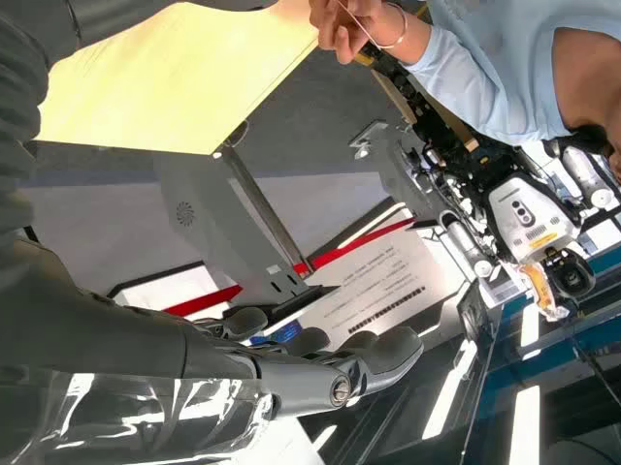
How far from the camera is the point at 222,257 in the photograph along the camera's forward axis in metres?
1.505

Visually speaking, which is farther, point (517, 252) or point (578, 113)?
point (517, 252)

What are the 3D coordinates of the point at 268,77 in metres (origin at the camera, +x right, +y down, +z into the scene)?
(-0.061, -0.226, 0.609)

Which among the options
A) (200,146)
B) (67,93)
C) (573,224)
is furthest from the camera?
(573,224)

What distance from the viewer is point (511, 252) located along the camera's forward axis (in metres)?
1.854

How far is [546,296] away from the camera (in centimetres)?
184.8

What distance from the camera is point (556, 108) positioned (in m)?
0.755

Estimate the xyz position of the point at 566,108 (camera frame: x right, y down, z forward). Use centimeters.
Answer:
(46.4, -22.6, 75.0)

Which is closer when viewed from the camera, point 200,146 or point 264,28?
point 264,28

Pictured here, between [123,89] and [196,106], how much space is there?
0.117 metres

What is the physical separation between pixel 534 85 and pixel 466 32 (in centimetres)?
16.4

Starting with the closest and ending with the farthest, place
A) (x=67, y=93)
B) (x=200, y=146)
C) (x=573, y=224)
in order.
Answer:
(x=67, y=93), (x=200, y=146), (x=573, y=224)

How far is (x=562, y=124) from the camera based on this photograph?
0.773 metres

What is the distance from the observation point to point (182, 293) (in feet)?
12.830

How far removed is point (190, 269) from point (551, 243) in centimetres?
323.7

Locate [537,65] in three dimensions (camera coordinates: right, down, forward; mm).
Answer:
(409, -302, 748)

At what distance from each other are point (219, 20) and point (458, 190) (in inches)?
70.14

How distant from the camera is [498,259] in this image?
1.964m

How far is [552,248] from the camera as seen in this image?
1.804 metres

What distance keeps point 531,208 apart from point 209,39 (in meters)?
1.698

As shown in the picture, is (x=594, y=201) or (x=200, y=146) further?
(x=594, y=201)

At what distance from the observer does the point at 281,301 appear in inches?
55.12

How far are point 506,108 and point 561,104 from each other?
0.092 metres
